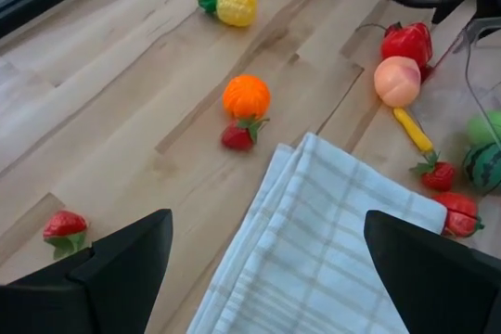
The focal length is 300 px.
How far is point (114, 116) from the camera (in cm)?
32.7
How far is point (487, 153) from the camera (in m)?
0.328
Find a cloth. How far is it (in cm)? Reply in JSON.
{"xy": [297, 284], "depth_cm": 26.2}
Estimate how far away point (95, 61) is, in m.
0.352
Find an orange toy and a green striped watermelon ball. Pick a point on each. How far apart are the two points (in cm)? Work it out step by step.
Orange toy: pixel (247, 96), depth ≈ 32.0 cm
Green striped watermelon ball: pixel (486, 167), depth ≈ 32.6 cm
Offset in the image plane ≈ 27.3 cm
Depth offset = 32.6 − 32.0 = 0.6 cm
Straight-line distance = √(offset in the image plane² + depth offset²) = √(27.3² + 0.6²) = 27.3 cm
